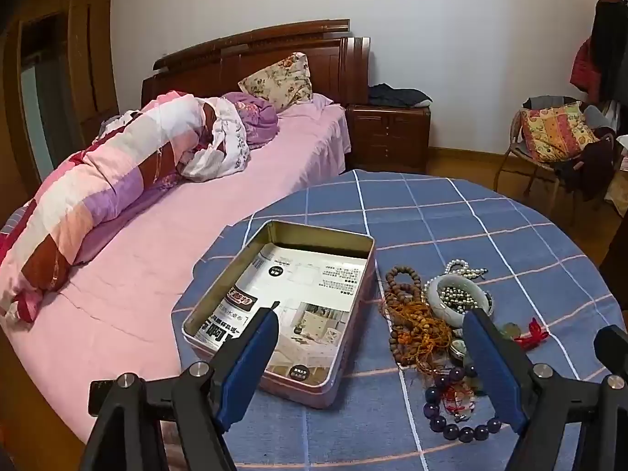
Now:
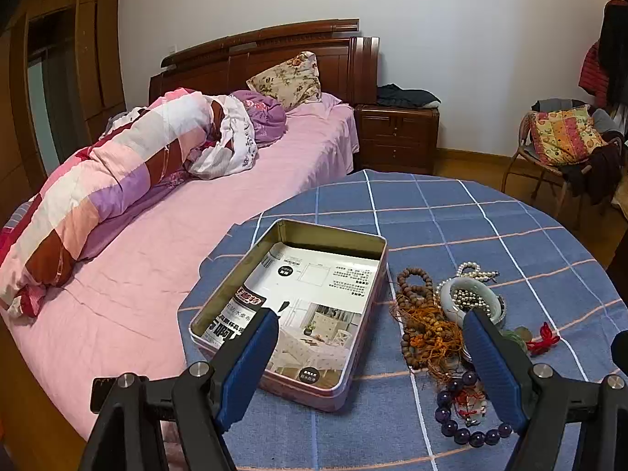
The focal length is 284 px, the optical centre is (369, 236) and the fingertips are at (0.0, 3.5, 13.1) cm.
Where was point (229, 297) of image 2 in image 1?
[220, 298]
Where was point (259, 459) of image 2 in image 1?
[252, 456]
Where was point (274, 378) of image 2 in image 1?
[266, 376]
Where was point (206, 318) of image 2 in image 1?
[198, 319]
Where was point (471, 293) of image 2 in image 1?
[458, 290]
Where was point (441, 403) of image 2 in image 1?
[429, 398]
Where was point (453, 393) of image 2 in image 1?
[441, 389]
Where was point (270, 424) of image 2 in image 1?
[263, 422]
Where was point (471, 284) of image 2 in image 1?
[459, 281]
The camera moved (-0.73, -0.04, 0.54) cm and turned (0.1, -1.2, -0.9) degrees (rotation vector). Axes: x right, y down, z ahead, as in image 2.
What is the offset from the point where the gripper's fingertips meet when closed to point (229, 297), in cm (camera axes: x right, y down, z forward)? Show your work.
Match in image 1: (220, 298)
Lens distortion: too large to triangulate
Depth by eye ≈ 27.8 cm
Right of the camera ≈ -15.4 cm
Down from the camera ≈ 6.7 cm
Offset = (right, down, depth) − fingertips = (-15.4, 6.7, 27.8) − (0.0, 3.5, 13.1) = (-15.4, 3.2, 14.7) cm
Between the fingers? no
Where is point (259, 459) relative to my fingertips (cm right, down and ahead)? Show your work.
Match in image 1: (252, 456)
Lens distortion: too large to triangulate
Depth by eye ≈ 16.1 cm
Right of the camera ≈ -8.8 cm
Down from the camera ≈ 17.9 cm
Offset = (right, down, depth) − fingertips = (-8.8, 17.9, 16.1) − (0.0, 3.5, 13.1) = (-8.8, 14.4, 3.0) cm
Between the fingers? no
